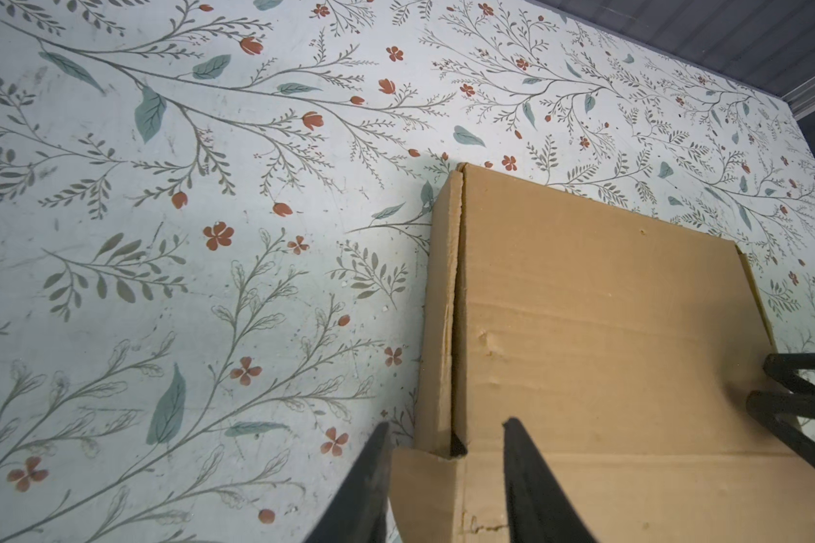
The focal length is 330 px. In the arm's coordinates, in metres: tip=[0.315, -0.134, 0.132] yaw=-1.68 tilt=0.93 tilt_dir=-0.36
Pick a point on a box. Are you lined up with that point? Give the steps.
Box: pixel (610, 338)
Where the gripper would land if lowered straight down: (379, 425)
Offset right in the image ≈ 0.133 m
Offset up in the image ≈ 0.046 m
Image right, in the arm's axes = (cos(yaw), sin(yaw)) = (cos(-1.68), sin(-1.68)) = (-0.109, -0.994)
Image up, in the arm's axes = (-sin(yaw), cos(yaw)) = (0.994, -0.109)
Move = offset right × image right + offset up × image up = 0.133 × (-0.109, -0.994) + 0.046 × (0.994, -0.109) = (0.031, -0.137) m
Target = tip + move = (0.315, -0.134) + (0.031, -0.137) = (0.346, -0.271) m
Distance to move = √(0.031² + (-0.137)²) = 0.140 m
Lined up (within 0.02 m)? 0.140 ≥ 0.02, so no
